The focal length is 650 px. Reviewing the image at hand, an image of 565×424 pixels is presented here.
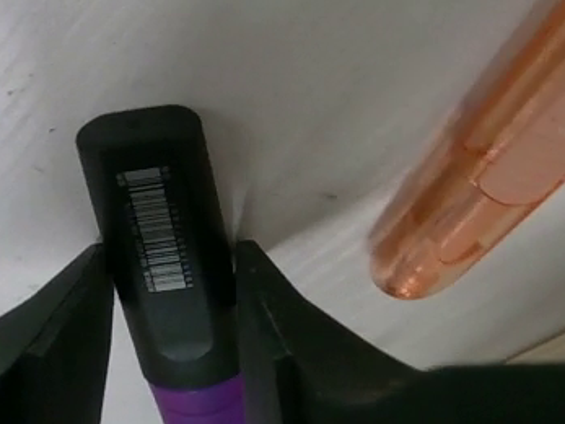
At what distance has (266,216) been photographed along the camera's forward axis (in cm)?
14.7

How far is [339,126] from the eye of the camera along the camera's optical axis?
0.132 metres

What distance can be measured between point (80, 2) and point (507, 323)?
0.144m

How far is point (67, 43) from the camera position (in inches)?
4.34

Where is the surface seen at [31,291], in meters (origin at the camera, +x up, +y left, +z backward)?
(-0.020, 0.062, -0.154)

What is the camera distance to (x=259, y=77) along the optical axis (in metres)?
0.122

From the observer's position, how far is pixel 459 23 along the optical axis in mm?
120

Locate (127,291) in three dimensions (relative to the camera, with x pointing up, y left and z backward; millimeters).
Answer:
(-17, 33, -137)

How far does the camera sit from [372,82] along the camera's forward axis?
0.414 feet

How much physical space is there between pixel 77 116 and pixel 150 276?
0.037m

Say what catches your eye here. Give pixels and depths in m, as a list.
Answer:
- marker (162, 227): 0.129 m

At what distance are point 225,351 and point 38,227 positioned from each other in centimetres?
5.1

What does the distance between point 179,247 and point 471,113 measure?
63 mm

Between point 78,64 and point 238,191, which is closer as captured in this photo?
point 78,64

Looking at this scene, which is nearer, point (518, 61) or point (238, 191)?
point (518, 61)

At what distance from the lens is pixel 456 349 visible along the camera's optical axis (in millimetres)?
196

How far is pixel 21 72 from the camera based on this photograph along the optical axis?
11.3 centimetres

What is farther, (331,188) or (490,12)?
(331,188)
